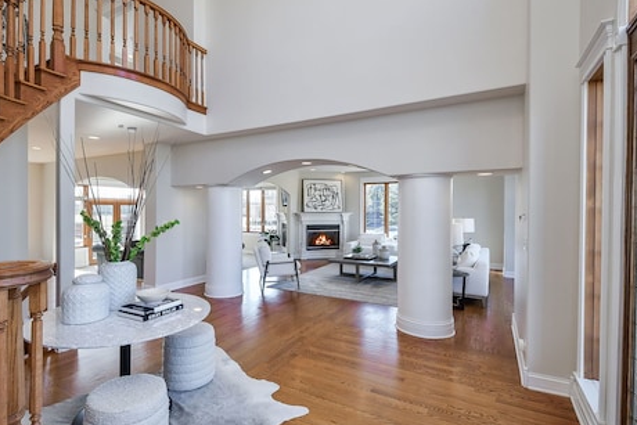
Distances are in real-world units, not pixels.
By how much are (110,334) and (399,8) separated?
3.89 metres

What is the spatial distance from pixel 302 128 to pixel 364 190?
18.2ft

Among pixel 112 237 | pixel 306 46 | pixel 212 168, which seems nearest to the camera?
pixel 112 237

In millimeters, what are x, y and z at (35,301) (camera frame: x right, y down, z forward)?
(-865, 270, 964)

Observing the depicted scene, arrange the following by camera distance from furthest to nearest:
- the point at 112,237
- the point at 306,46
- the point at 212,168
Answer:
the point at 212,168 > the point at 306,46 > the point at 112,237

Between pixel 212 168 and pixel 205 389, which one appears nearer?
pixel 205 389

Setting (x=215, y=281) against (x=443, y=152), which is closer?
(x=443, y=152)

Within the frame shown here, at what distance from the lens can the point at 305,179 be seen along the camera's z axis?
9187 millimetres

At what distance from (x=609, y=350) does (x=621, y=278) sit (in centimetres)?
37

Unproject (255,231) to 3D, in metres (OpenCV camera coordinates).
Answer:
(-2.01, 0.61, 10.45)

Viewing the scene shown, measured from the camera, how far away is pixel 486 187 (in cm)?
838

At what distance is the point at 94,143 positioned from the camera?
5278mm

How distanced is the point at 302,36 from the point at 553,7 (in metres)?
2.51

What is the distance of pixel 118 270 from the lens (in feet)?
7.00

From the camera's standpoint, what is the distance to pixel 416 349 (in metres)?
3.49

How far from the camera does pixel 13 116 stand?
2.61 meters

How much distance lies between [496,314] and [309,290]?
8.97 ft

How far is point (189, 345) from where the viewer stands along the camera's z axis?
8.13 feet

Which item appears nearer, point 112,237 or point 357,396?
point 112,237

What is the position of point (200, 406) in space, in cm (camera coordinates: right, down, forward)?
(-83, 135, 230)

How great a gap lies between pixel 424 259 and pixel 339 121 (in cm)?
191

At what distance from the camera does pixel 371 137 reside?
4112mm

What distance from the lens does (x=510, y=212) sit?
7.39 metres
